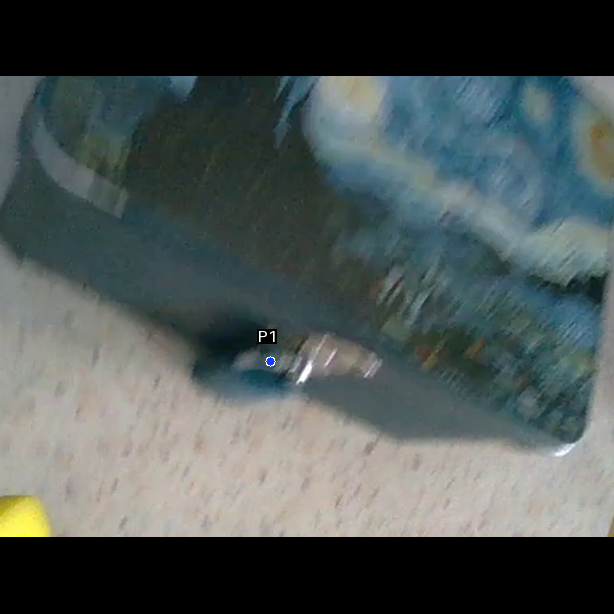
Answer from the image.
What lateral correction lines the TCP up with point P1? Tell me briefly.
My estimate is 1.6 cm to the left.
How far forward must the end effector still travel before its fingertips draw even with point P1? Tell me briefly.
About 8.1 cm along the axis.
